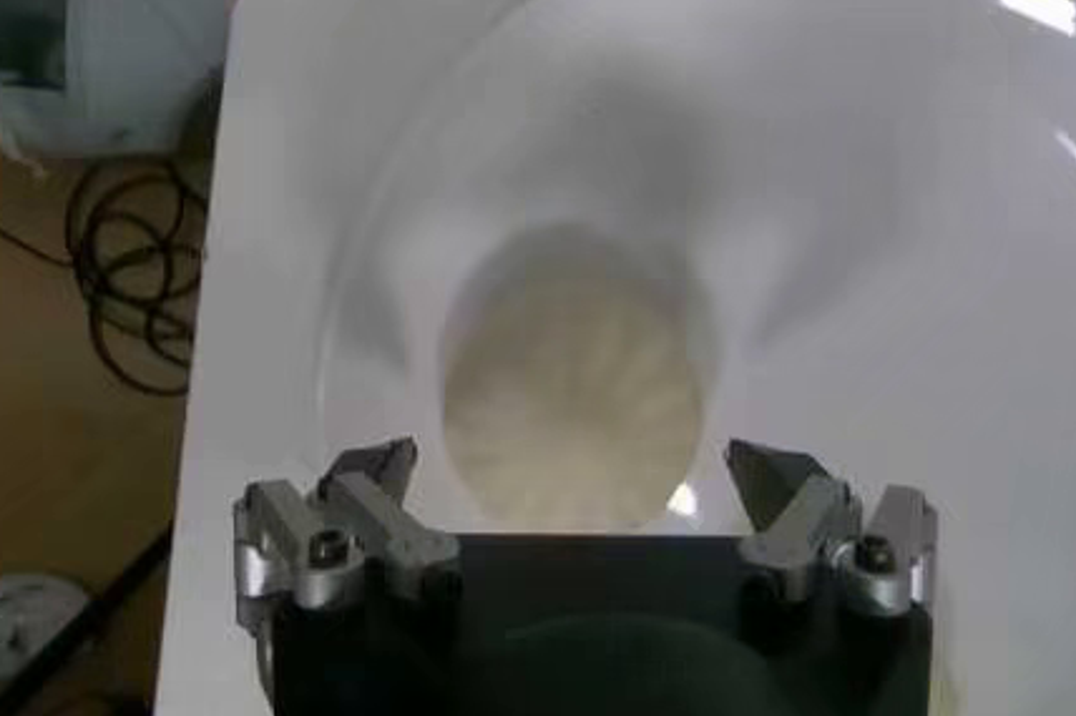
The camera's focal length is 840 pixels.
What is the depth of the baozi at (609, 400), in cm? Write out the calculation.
Actual size ≈ 7.7 cm
Edges: (447, 391), (703, 406)
Size in the image = √((703 - 447)² + (406 - 391)²) = 256 px
Depth = focal length × actual size / size in the image = 840 × 7.7 / 256 = 25.3 cm
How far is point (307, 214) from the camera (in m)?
0.277
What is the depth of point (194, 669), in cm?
27.5
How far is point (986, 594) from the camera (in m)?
0.280
